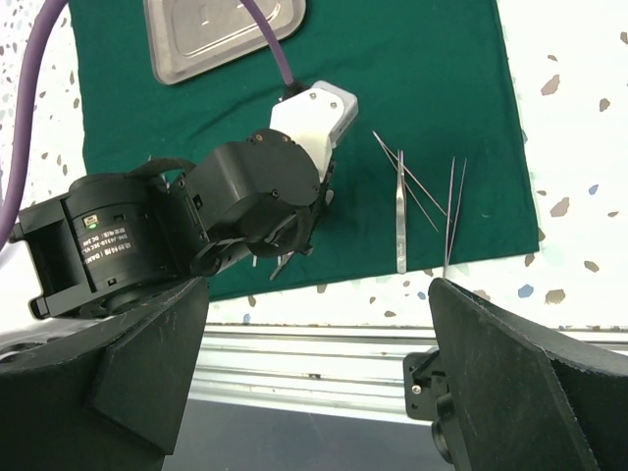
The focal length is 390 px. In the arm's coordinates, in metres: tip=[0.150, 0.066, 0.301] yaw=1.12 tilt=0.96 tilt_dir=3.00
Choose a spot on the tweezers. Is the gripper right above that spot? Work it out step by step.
Tweezers: pixel (399, 208)
Where the gripper would land: (427, 264)
Error right in the picture ≈ -0.028 m
Error up in the picture ≈ 0.060 m
Picture right, in the arm's axes = (cos(yaw), sin(yaw)) = (cos(1.12), sin(1.12)) = (0.436, 0.900)
Picture up, in the arm's axes = (-sin(yaw), cos(yaw)) = (-0.900, 0.436)
Move = error right * picture right + error up * picture up = -0.028 * (0.436, 0.900) + 0.060 * (-0.900, 0.436) = (-0.066, 0.001) m
Goal = tip + move = (0.150, 0.066) + (-0.066, 0.001) = (0.084, 0.067) m
Distance to move = sqrt((-0.066)^2 + 0.001^2) = 0.066 m
Lined up (within 0.02 m)? 0.066 >= 0.02, so no
